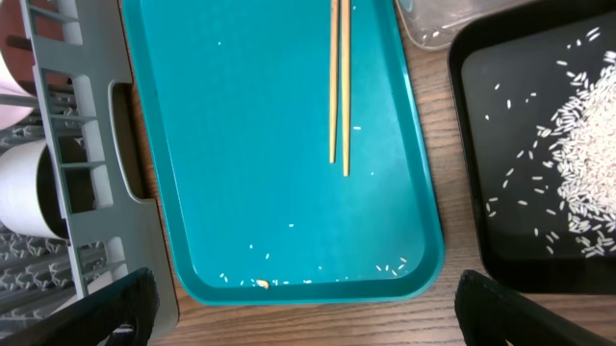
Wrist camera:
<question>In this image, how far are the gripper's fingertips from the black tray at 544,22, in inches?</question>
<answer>9.7</answer>
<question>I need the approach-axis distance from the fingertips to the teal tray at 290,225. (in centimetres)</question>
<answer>19.5</answer>
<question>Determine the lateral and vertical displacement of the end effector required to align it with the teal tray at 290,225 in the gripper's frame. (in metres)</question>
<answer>left 0.017, then down 0.111</answer>
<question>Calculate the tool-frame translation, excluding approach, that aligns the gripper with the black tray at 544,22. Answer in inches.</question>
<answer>right 6.4, then up 3.0</answer>
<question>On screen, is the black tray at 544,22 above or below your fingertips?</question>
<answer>above</answer>
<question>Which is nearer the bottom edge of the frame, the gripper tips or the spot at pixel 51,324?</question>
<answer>the spot at pixel 51,324</answer>
